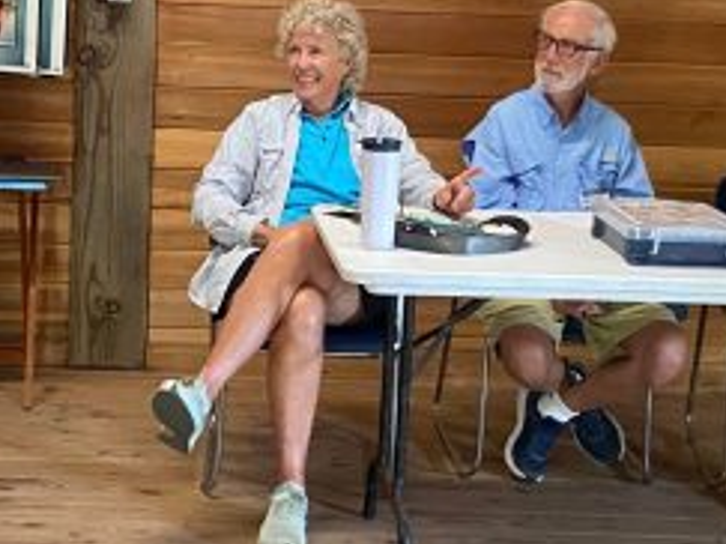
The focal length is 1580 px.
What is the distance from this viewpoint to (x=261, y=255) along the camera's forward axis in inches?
133

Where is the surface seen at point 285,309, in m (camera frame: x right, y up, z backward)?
(-0.16, -0.08, -3.28)

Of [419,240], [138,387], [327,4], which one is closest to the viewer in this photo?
[419,240]

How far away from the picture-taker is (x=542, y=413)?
366 centimetres

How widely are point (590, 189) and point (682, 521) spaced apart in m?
0.78

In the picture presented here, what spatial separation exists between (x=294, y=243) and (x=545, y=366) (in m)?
0.66

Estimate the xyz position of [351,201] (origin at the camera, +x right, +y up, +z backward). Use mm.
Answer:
(-29, 164, -3688)

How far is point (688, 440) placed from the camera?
13.7 ft

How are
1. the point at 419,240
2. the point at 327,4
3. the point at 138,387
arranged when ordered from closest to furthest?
the point at 419,240
the point at 327,4
the point at 138,387

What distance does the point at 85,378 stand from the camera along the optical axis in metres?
4.40

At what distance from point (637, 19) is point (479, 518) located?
1683mm

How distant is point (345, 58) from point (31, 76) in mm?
1091

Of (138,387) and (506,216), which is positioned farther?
(138,387)

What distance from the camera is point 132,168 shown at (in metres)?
4.37

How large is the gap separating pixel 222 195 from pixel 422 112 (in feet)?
3.49

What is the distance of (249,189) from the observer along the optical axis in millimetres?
3646

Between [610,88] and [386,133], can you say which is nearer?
[386,133]

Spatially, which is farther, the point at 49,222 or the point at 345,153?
the point at 49,222

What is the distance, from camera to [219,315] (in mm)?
3473

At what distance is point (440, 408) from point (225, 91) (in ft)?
3.46

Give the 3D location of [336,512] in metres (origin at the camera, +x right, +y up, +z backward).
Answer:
(-0.06, -0.52, -3.49)

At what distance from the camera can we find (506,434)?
4.13 metres

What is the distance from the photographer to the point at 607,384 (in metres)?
3.63
